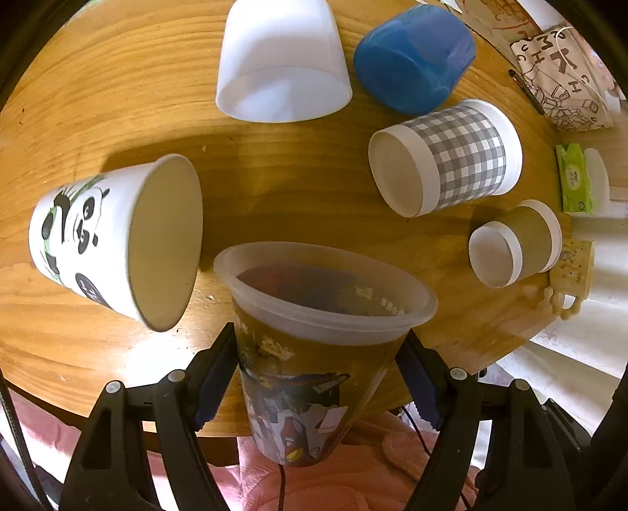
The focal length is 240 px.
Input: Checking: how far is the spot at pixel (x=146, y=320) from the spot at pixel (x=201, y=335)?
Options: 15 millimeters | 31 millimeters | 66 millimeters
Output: 66 millimeters
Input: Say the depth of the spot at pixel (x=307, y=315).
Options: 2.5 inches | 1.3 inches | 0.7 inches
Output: 2.5 inches
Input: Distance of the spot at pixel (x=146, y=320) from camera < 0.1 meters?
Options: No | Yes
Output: Yes
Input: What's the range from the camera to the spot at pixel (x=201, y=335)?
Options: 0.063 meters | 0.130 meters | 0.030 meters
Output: 0.130 meters
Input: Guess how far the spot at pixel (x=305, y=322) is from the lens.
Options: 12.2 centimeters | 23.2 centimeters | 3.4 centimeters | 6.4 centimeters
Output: 6.4 centimeters
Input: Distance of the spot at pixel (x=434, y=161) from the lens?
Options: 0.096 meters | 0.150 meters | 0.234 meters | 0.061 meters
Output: 0.096 meters
